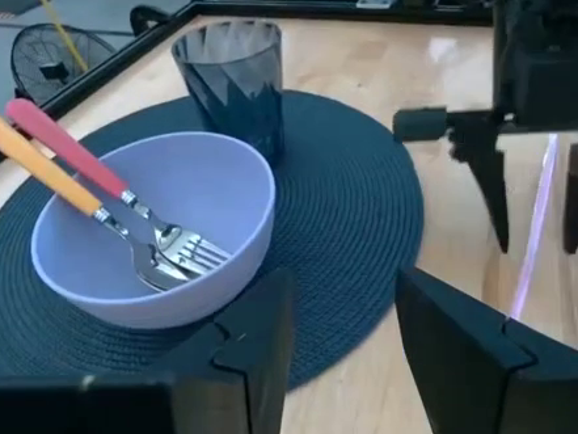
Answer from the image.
Tell me the end-effector-frame translation to the cup. Reply in plain English. 66 millimetres to the left, 37 millimetres up and 238 millimetres forward, relative to the hand.
so is the bowl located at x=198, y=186 left of the tool tip or what
(Y/N) Y
After going 310 millimetres forward, am I still short of the bowl? (Y/N) N
